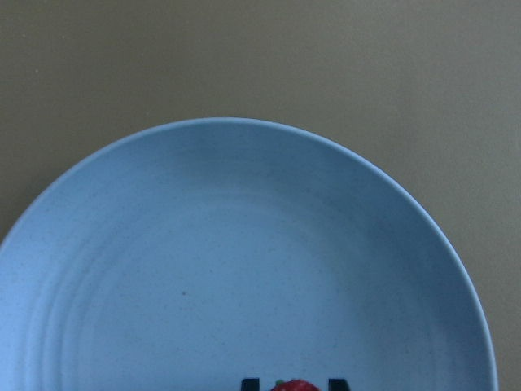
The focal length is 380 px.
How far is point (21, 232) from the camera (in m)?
0.16
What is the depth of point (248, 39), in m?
0.20
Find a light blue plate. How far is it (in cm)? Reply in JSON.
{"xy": [210, 252], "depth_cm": 18.6}
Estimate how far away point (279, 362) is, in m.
0.18
